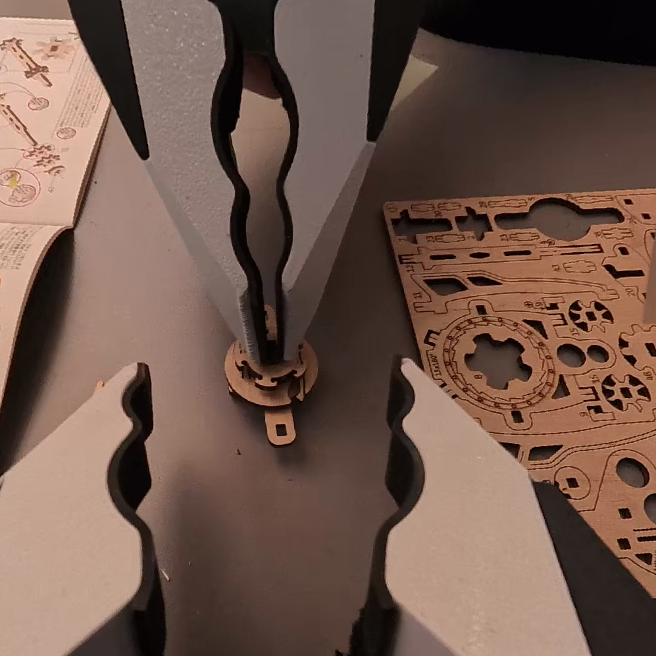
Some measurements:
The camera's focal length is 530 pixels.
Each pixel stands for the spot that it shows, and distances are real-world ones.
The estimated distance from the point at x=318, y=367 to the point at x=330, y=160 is 6.3 centimetres.
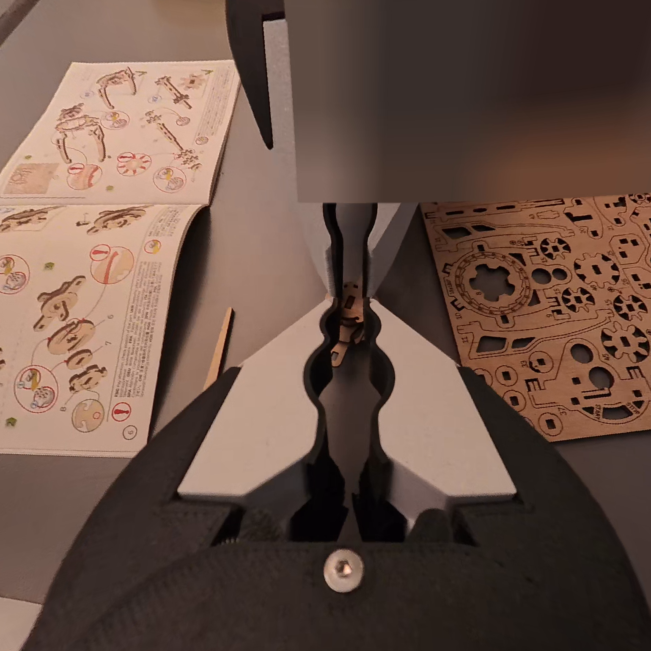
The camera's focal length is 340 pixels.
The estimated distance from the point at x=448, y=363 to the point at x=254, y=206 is 17.2 centimetres.
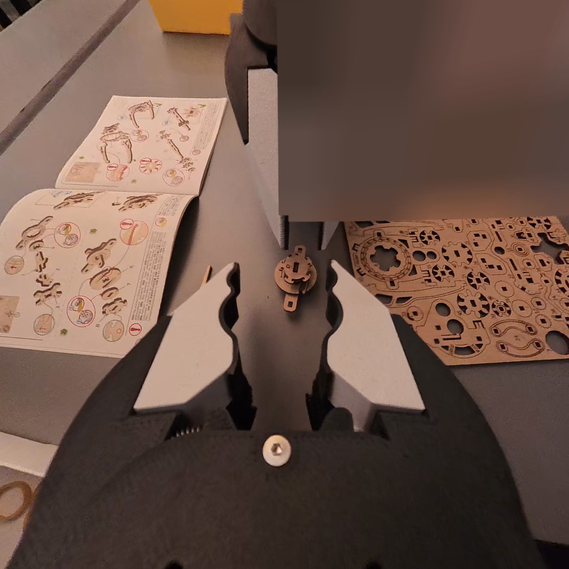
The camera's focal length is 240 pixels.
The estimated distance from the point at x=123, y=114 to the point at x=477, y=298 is 40.5 centimetres.
